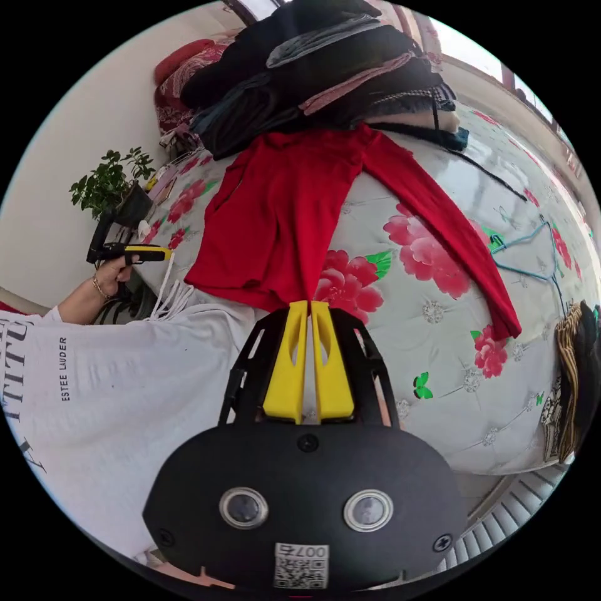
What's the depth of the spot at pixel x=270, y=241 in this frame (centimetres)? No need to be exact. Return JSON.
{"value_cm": 29}
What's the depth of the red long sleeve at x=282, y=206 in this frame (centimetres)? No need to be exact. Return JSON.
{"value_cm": 31}
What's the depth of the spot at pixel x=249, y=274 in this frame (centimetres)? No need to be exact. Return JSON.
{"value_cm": 29}
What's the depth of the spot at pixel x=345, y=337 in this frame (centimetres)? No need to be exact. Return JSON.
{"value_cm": 9}
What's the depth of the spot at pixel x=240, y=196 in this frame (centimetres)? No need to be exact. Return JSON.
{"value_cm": 36}
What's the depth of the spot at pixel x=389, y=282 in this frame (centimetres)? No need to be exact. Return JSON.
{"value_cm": 24}
